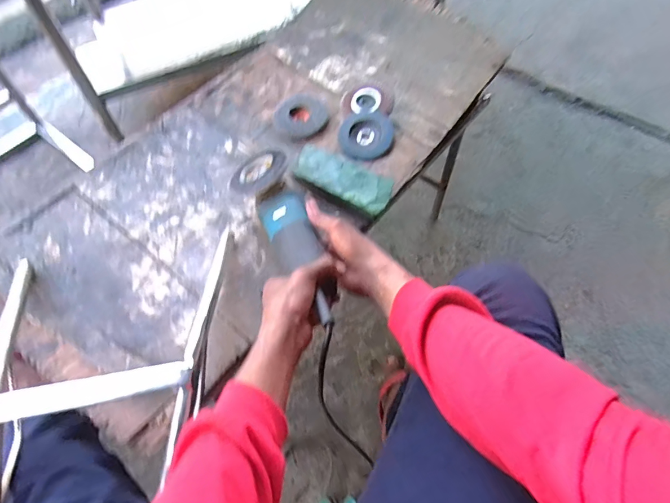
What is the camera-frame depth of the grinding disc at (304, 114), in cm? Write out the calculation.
Opposite edges: (273, 117), (329, 117)
Real span parallel to the image plane ≈ 10.0 cm
Span in the image = 329 - 273 = 56 px
Focal length ≈ 420 px
Distance from the camera = focal length * real span / span in the image = 420 * 10.0 / 56 = 75.0 cm
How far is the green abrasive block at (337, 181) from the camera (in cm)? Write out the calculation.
Opposite edges: (298, 154), (389, 200)
Real span parallel to the image plane ≈ 16.1 cm
Span in the image = sqrt((389 - 298)^2 + (200 - 154)^2) = 102 px
Distance from the camera = focal length * real span / span in the image = 420 * 16.1 / 102 = 66.3 cm
